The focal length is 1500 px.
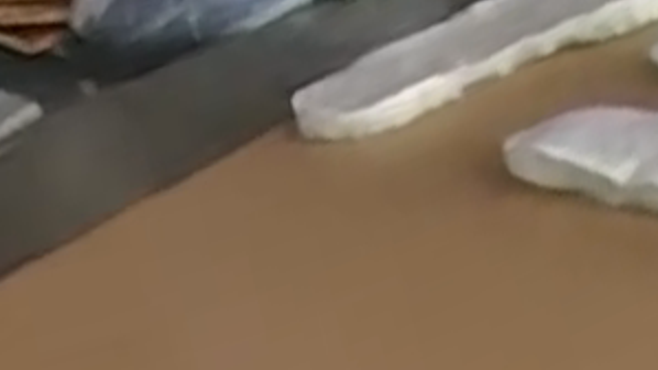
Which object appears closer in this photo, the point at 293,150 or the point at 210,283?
the point at 210,283

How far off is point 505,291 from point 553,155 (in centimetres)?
6.9

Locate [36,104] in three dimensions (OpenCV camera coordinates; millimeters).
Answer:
(-182, -50, 963)

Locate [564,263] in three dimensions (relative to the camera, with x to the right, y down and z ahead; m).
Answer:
(0.107, 0.036, 0.677)

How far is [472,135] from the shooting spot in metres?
0.79

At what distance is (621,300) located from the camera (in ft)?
2.11

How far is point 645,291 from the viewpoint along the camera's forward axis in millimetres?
638

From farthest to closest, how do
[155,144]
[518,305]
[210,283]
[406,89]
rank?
[155,144] → [406,89] → [210,283] → [518,305]

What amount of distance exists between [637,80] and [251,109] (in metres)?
0.24

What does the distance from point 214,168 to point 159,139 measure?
8.6 cm

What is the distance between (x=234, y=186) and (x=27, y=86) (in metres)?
0.23

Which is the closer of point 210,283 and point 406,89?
point 210,283

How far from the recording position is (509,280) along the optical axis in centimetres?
68.7

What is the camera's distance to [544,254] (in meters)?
0.69

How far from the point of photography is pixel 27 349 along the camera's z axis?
0.73 m

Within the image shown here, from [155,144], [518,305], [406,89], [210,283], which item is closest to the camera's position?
[518,305]

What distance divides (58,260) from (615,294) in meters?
0.30

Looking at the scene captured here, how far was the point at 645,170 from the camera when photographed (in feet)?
2.17

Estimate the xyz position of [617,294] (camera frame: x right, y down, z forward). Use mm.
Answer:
(126, 48, 647)

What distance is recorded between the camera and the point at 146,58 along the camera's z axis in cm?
97.7

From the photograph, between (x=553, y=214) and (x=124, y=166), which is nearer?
(x=553, y=214)

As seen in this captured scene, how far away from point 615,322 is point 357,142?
0.22 metres

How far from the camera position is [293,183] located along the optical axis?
793mm
